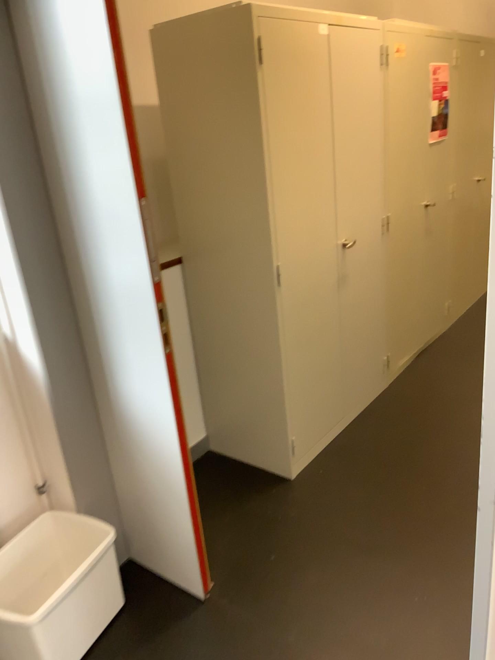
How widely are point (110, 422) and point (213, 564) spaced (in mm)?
680

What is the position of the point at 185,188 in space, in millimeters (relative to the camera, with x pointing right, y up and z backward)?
(-248, 549, -2256)

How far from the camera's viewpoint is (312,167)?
7.41 feet

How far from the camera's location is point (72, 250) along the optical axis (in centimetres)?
165

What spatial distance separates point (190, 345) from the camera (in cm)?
254

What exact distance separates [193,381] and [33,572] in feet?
3.38

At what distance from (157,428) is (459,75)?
321cm

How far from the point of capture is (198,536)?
199 centimetres

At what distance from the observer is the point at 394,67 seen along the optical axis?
2766 millimetres

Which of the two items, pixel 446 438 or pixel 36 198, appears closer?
pixel 36 198

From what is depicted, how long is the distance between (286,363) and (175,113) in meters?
1.09

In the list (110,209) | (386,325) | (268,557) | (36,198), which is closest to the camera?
(110,209)

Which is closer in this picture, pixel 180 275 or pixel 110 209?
pixel 110 209

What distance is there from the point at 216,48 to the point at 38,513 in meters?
1.78

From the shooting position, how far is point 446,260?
387 centimetres

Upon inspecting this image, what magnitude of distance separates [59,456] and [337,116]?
1.77m

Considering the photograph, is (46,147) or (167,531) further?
(167,531)

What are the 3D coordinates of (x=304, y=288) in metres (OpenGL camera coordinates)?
(0.25, 0.14, -2.34)

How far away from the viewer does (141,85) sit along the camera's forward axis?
7.13ft

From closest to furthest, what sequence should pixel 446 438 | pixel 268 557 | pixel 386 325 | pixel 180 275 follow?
pixel 268 557 → pixel 180 275 → pixel 446 438 → pixel 386 325

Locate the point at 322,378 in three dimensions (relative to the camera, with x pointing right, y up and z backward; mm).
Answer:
(356, -264, -2592)

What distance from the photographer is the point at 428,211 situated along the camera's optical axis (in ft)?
11.3

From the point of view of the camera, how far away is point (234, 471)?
2.59 meters
